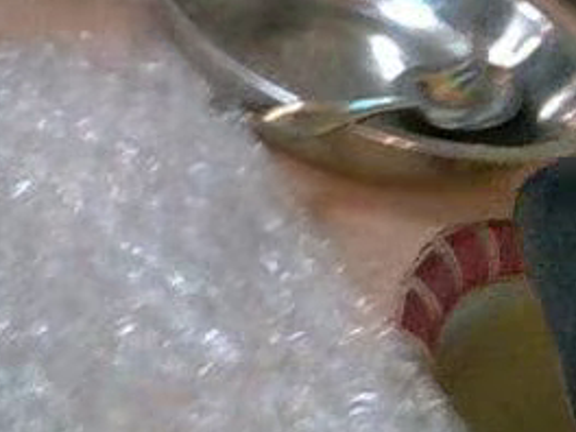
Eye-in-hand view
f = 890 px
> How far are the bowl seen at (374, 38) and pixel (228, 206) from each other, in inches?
Roughly 6.2 in in a straight line.
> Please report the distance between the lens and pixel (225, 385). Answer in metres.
Maybe 0.172 m.
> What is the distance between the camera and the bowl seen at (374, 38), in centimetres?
Somewhere near 34.7 cm.
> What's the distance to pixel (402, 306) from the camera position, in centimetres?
Roughly 23.7 cm.
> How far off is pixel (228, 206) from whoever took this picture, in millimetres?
214 mm.
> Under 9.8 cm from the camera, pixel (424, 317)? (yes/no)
No.
